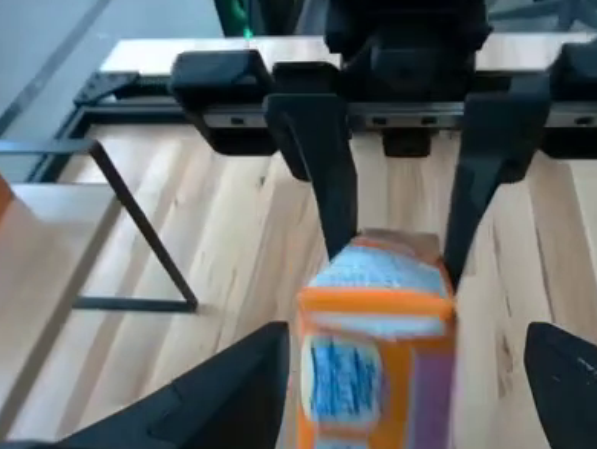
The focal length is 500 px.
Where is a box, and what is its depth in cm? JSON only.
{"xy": [377, 325], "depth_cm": 11.4}
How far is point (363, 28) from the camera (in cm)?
19.0
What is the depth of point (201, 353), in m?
0.40
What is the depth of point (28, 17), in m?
2.55
